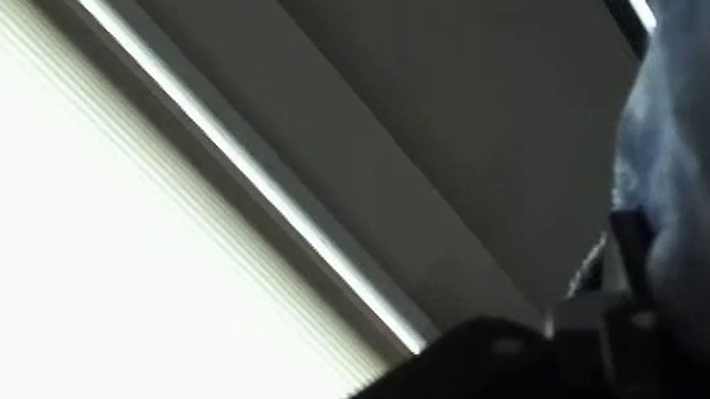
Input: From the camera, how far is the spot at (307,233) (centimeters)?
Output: It's 114.7 cm away.
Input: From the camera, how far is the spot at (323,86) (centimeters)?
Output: It's 116.9 cm away.
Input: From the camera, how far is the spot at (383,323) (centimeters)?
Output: It's 121.2 cm away.
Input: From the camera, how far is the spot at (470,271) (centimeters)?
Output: It's 127.0 cm away.
